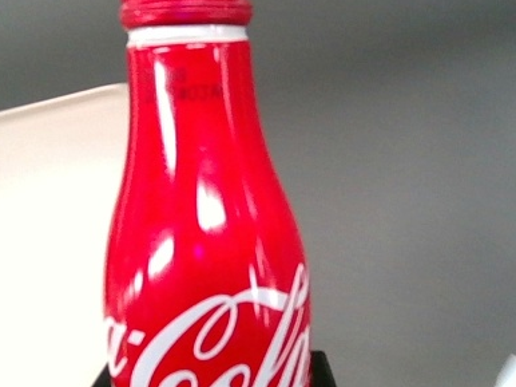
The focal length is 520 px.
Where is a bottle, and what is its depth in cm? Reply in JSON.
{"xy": [207, 299], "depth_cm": 10.8}
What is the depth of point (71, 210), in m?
0.373
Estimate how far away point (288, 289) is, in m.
0.114
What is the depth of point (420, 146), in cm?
34.5
